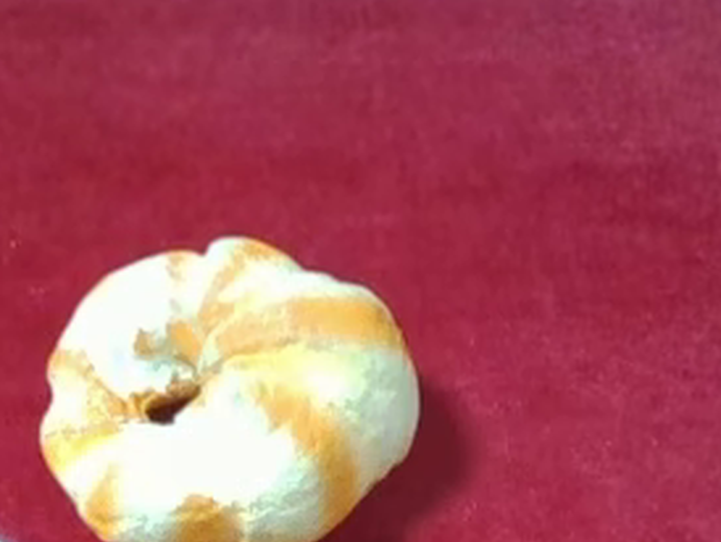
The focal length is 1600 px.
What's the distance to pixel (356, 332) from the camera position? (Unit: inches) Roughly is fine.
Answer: 17
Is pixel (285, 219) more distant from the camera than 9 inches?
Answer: Yes
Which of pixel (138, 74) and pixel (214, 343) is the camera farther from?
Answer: pixel (138, 74)
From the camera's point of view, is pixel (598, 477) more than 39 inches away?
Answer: No
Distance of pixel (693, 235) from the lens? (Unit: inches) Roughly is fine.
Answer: 21
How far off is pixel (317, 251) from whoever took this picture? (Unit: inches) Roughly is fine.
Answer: 21
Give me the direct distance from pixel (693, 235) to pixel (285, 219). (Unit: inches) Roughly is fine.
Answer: 5
